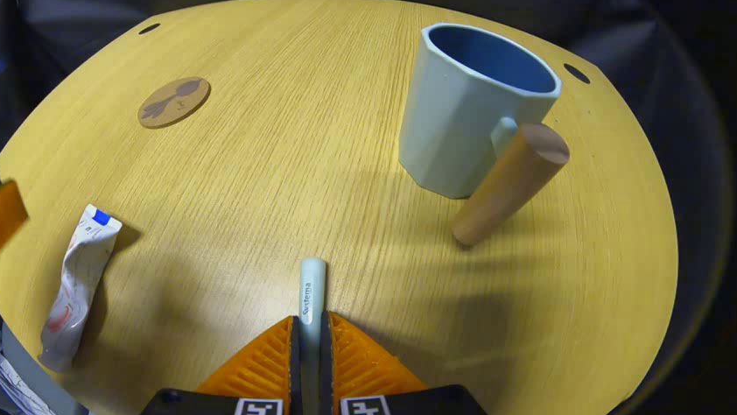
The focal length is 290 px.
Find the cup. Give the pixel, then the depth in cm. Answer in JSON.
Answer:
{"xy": [471, 112], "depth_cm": 11.8}

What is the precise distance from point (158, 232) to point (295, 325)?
0.412 feet

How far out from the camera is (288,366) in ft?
0.294

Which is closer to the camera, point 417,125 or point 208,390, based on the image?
point 208,390

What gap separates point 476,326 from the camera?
14.8 centimetres

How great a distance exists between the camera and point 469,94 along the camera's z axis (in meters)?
0.111

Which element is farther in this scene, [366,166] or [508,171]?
[366,166]

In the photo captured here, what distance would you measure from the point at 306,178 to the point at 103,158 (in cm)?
22.4

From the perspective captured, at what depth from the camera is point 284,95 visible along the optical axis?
229 mm

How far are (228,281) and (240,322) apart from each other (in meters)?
0.030

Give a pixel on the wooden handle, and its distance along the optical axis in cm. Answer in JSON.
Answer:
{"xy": [508, 184], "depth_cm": 10.0}

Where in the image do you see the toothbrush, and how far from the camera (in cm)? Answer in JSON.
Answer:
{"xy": [312, 296], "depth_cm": 14.1}

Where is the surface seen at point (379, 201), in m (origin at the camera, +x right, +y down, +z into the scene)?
(0.007, -0.004, 0.183)

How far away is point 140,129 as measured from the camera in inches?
8.03

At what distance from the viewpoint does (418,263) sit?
165mm

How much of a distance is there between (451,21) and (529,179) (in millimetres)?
444

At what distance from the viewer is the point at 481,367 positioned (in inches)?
5.31

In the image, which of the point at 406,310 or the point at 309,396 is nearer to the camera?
the point at 309,396

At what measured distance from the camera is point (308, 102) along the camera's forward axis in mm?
226

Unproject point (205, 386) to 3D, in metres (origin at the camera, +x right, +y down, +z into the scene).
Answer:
(-0.051, 0.071, 0.065)

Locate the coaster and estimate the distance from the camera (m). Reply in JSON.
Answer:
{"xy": [174, 101], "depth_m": 0.219}
